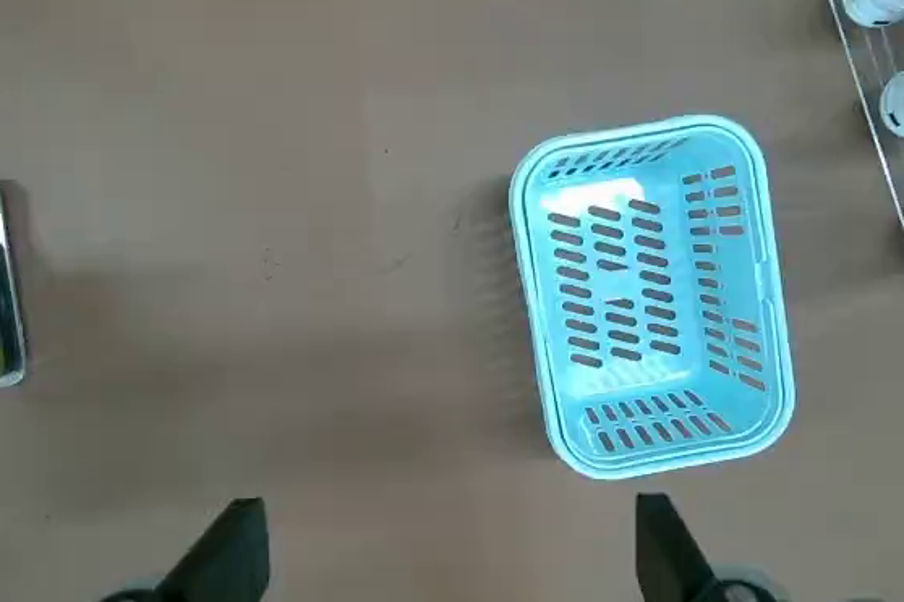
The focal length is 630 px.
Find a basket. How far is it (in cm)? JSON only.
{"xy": [652, 295], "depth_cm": 63.9}
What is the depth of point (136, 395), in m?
0.64
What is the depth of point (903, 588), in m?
0.67
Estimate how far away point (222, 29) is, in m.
0.61
